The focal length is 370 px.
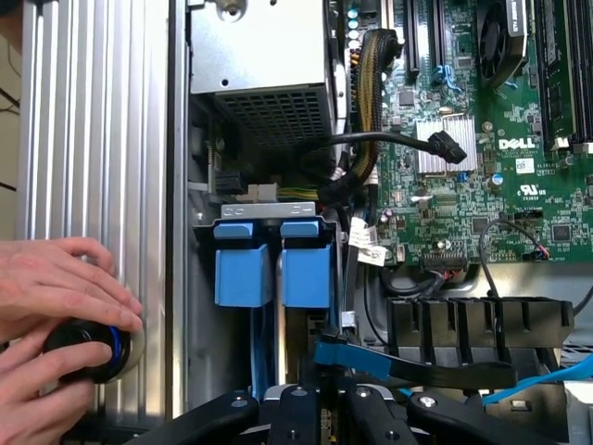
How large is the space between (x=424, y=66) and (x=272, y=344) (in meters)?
0.253

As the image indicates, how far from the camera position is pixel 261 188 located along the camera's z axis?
0.736 ft

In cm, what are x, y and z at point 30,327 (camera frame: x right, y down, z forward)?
(-21.6, 8.2, 29.3)

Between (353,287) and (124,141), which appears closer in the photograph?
(353,287)

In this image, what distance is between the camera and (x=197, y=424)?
0.295ft

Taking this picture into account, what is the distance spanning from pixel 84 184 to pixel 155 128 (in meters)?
0.092

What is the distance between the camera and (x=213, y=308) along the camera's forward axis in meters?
0.195

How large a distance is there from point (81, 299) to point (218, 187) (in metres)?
0.168

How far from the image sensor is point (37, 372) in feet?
0.833

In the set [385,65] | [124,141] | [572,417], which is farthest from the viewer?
[124,141]

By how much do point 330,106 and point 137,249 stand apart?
0.247 metres

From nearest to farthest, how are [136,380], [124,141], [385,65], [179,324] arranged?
[179,324] → [385,65] → [136,380] → [124,141]

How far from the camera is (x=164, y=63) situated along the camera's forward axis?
1.190ft

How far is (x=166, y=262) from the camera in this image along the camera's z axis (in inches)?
6.33

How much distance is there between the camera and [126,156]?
1.184 feet

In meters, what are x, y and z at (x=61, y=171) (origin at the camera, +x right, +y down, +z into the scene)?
(-0.240, -0.057, 0.370)

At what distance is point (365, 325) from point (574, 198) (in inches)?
7.40

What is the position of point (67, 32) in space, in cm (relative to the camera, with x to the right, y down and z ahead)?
(-24.2, -20.5, 38.2)

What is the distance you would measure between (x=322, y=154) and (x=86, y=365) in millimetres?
242

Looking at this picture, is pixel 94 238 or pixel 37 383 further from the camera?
pixel 94 238

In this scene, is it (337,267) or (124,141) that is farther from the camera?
(124,141)

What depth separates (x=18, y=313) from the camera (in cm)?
26.7

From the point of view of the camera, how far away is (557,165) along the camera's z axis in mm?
279
